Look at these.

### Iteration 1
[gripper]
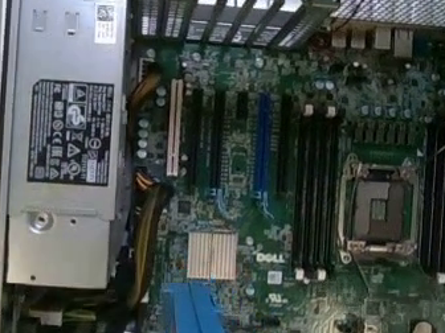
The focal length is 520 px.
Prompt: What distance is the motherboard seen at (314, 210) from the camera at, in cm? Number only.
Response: 49.5

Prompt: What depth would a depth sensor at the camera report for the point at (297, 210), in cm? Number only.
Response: 49.2

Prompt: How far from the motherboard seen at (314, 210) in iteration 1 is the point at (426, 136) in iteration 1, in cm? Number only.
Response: 12.9


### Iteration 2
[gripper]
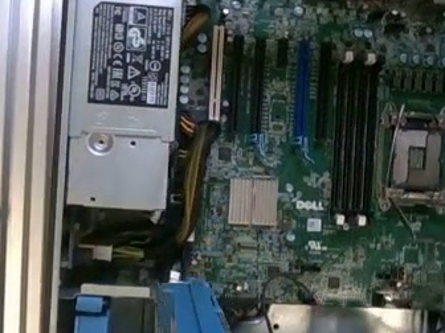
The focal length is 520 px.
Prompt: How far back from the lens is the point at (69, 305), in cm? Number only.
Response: 32.8

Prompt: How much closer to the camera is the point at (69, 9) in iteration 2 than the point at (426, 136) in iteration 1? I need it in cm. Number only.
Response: 19.5

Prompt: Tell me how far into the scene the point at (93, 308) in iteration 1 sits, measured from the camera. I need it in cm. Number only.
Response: 39.6

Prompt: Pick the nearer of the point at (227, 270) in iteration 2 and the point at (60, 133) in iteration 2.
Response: point at (60, 133) in iteration 2

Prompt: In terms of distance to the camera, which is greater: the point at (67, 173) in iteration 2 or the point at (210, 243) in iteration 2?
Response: point at (210, 243) in iteration 2

